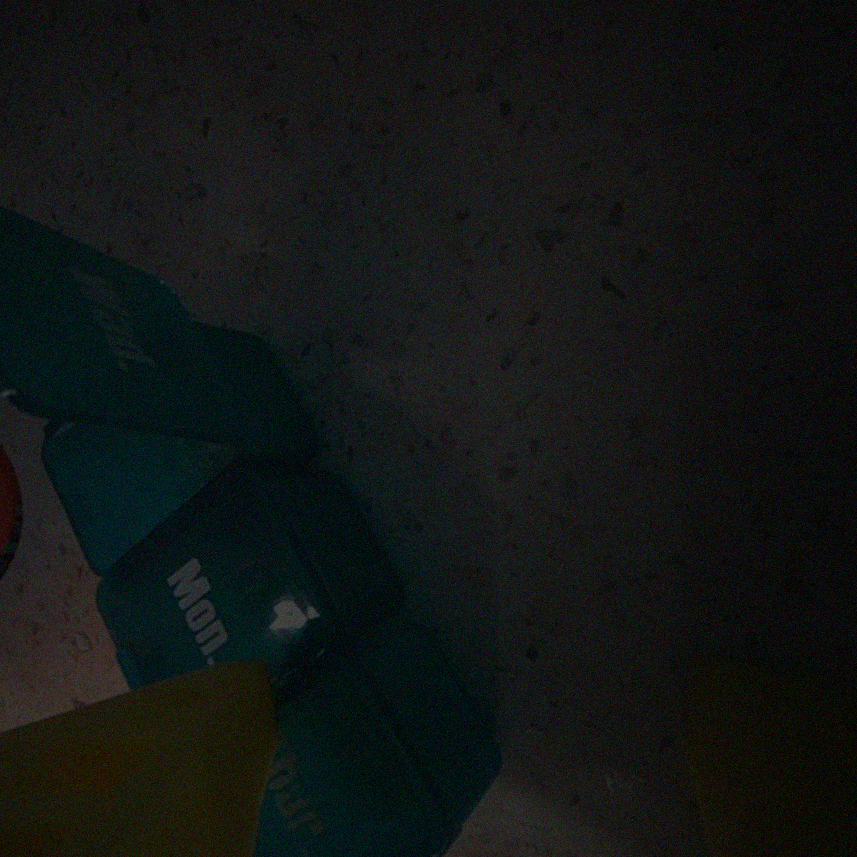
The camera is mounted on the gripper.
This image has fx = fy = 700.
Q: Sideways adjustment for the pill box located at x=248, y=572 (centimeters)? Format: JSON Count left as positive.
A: {"left_cm": 3.2}
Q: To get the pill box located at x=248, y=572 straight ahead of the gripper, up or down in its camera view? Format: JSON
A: {"answer": "up"}
